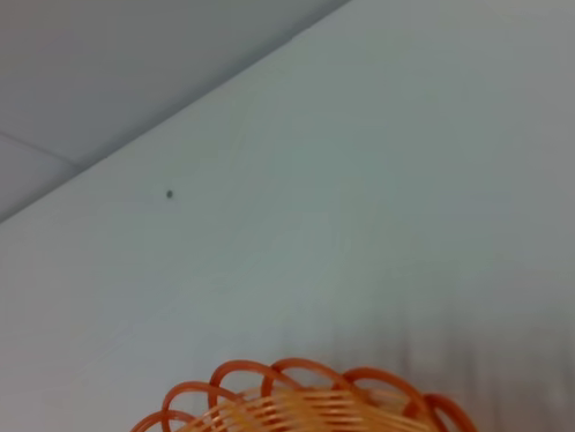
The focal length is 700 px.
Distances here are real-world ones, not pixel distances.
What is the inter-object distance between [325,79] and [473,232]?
137mm

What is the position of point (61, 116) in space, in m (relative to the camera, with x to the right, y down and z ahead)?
(-0.150, -0.066, 0.473)

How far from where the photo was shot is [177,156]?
44.6cm

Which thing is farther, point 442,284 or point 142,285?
point 142,285

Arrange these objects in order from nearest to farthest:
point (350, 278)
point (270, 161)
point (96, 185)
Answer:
1. point (350, 278)
2. point (270, 161)
3. point (96, 185)

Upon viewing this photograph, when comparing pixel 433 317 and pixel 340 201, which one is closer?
pixel 433 317

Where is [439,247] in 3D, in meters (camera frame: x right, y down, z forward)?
(0.060, 0.013, 0.274)

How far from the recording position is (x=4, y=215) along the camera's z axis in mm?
607

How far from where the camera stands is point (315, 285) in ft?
1.036

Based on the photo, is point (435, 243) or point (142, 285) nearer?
point (435, 243)

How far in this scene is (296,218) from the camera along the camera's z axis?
1.120 ft

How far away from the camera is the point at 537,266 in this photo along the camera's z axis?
0.794 feet

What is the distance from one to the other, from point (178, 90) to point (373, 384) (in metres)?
0.253

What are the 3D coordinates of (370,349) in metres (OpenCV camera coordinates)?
(0.033, 0.054, 0.280)

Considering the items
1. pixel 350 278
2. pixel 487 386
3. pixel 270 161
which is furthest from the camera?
pixel 270 161

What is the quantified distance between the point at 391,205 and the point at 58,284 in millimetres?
294

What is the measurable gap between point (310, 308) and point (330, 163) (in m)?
0.072

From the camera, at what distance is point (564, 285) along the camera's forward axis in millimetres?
233

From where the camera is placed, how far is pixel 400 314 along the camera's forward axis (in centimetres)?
27.6

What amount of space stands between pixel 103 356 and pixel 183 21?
202mm

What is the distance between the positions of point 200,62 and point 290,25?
0.205ft

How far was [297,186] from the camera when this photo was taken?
0.349 m

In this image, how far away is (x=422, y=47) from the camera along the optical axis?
12.61 inches
